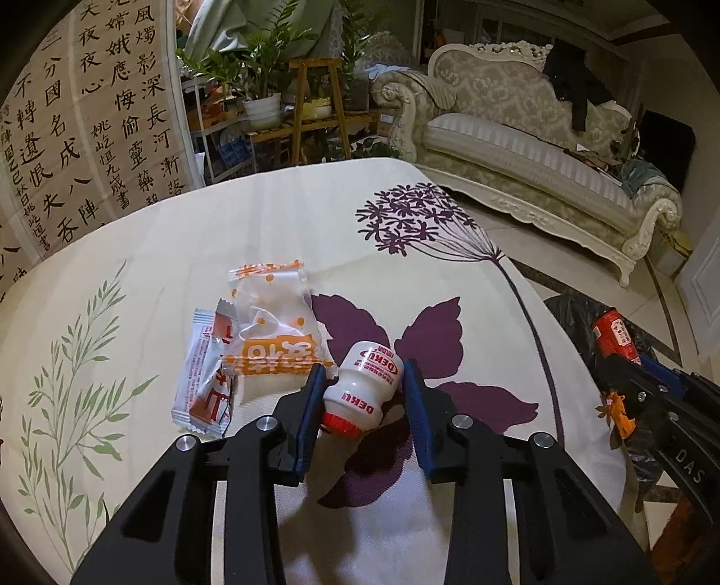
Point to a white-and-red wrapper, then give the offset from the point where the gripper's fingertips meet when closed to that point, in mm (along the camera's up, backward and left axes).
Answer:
(205,383), offset (-3, 19, 75)

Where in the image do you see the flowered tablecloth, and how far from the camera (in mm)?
(225,234), 208 mm

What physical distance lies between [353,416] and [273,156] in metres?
1.39

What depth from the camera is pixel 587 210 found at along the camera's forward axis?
1.00 meters

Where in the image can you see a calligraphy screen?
[90, 135]

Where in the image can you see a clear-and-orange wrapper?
(275, 324)

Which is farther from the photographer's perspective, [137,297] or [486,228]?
[486,228]

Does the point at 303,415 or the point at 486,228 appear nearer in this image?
the point at 303,415

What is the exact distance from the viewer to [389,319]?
0.16 metres

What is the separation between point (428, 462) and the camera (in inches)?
2.55

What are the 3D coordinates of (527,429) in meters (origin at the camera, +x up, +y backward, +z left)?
(-0.064, -0.111, -0.083)

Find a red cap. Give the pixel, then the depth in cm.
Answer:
[342, 426], 9.7 cm

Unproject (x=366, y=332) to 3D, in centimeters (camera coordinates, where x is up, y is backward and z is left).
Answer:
(-1.6, -15.0, -0.2)

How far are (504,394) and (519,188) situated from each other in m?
1.44

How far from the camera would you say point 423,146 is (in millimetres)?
1291

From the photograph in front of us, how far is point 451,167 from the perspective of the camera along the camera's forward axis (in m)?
1.30

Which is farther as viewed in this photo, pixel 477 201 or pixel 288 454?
pixel 477 201

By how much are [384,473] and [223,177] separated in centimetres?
136.6

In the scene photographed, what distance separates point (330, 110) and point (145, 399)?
1177 millimetres

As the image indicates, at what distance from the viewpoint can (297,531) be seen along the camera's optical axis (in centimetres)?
8.3

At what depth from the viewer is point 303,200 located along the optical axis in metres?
0.24

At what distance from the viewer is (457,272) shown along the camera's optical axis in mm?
180

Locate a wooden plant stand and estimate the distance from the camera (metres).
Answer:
(341, 112), 0.934 metres
